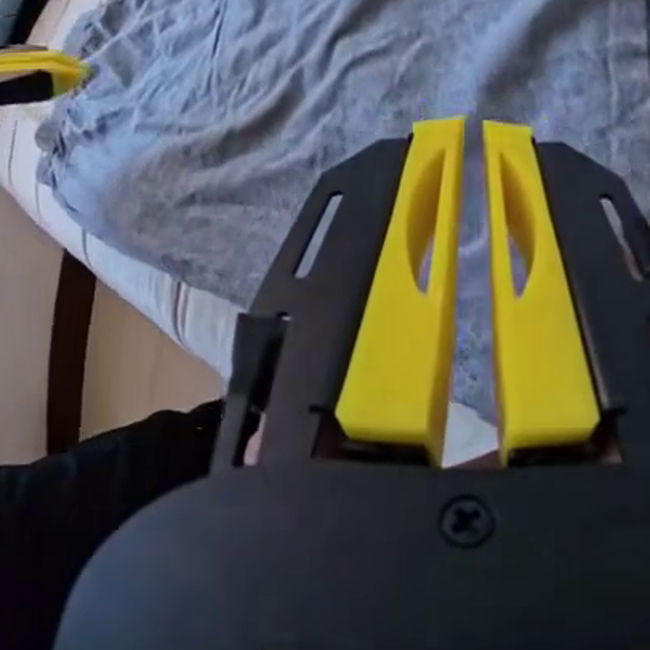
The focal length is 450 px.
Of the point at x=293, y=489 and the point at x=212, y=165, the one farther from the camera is the point at x=212, y=165.
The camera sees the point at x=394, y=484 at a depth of 57 millimetres.
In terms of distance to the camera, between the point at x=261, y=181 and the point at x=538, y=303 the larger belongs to the point at x=261, y=181.
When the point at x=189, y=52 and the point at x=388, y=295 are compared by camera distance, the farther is the point at x=189, y=52.
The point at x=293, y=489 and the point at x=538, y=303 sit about 49 millimetres from each other.
